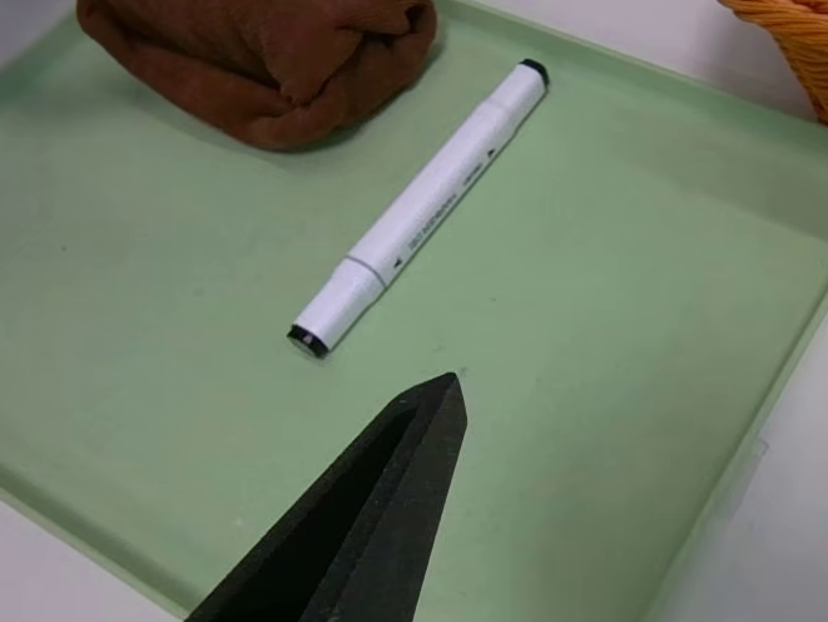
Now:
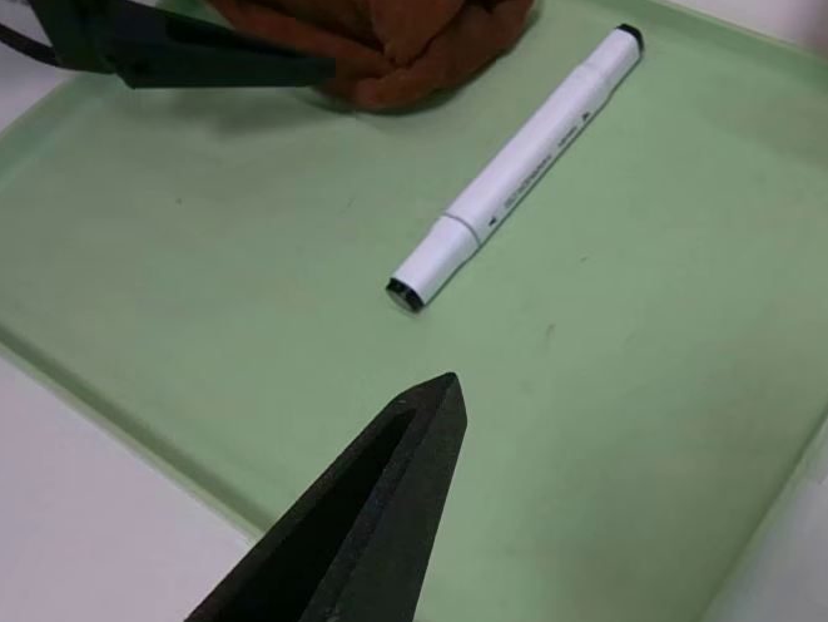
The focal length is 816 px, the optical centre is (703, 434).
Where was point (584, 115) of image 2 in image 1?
[489, 152]
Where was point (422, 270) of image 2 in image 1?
[325, 315]
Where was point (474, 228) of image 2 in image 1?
[377, 271]
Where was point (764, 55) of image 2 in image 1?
[668, 90]
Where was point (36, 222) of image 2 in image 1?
out of view
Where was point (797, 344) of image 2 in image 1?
[706, 380]
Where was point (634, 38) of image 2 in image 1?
[538, 73]
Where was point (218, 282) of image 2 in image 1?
[110, 332]
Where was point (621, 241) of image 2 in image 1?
[530, 280]
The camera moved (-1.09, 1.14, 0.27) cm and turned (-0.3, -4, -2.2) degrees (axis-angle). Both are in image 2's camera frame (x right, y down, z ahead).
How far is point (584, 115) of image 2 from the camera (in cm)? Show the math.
In image 1: (489, 152)
Lens distortion: small
Corrected for the turn = (489, 152) rotated by (0.3, 4, 2.2) degrees = (559, 145)
Parallax in y = 145 - 115 = 30 px
Pixels from centre = 145 - 434 = -289 px
Depth = (focal length · move down - pixels from centre · move ahead) / parallax = (816 · 1.14 - (-289) · 0.27) / 30 = (930.24 - (-78.03)) / 30 = 1008.27 / 30 = 33.6 cm
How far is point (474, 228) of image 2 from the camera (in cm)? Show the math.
In image 1: (377, 271)
Lens distortion: small
Corrected for the turn = (377, 271) rotated by (0.3, 4, 2.2) degrees = (447, 260)
Parallax in y = 260 - 228 = 32 px
Pixels from centre = 260 - 434 = -174 px
Depth = (focal length · move down - pixels from centre · move ahead) / parallax = (816 · 1.14 - (-174) · 0.27) / 32 = (930.24 - (-46.98)) / 32 = 977.22 / 32 = 30.5 cm
